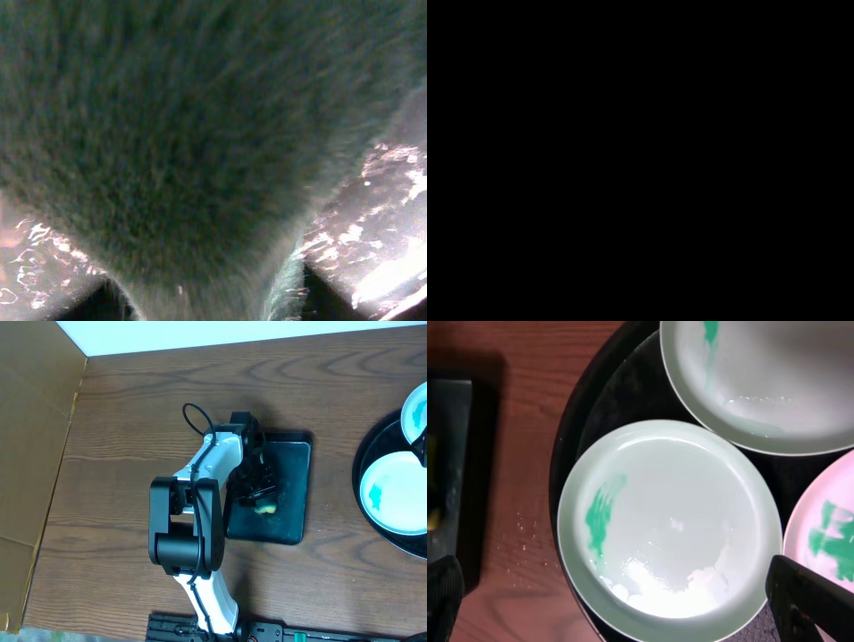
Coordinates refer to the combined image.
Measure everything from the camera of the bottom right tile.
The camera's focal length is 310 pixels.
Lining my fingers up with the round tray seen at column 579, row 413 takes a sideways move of 29 millimetres to the left.
